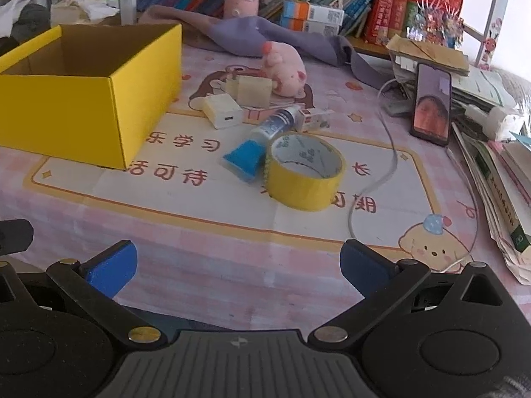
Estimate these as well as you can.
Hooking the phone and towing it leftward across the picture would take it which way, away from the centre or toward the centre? toward the centre
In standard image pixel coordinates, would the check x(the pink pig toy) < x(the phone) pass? yes
